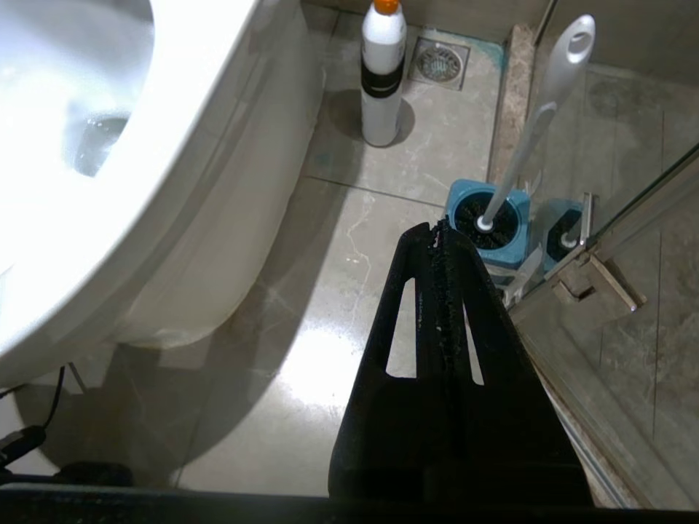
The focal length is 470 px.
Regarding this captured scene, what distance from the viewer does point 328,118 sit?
77.9 centimetres

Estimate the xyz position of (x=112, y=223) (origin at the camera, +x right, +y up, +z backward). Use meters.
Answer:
(-0.152, 0.025, -0.310)

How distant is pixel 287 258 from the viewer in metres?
0.71

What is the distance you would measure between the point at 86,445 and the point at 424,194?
594 mm

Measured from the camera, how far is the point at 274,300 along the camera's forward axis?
27.11 inches

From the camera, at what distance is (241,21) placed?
0.36 metres

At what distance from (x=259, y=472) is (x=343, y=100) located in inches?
23.12

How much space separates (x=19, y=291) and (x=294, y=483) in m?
0.44

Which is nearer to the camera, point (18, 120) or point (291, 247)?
point (18, 120)

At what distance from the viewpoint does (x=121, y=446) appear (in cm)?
64.0

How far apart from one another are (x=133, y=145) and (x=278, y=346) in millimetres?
398

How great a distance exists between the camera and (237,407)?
648mm

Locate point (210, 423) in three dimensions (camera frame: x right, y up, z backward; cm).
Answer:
(-18.7, -21.8, -64.3)

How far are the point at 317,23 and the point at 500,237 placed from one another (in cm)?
55.4

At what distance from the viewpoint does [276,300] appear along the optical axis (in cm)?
68.8

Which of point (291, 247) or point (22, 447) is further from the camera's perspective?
point (291, 247)

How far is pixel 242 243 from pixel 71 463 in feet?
1.14

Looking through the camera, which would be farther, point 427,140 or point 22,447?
point 427,140

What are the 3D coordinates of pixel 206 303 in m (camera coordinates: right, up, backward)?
(-0.182, -0.053, -0.610)

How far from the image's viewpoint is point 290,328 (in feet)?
2.22

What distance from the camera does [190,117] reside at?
0.33 metres
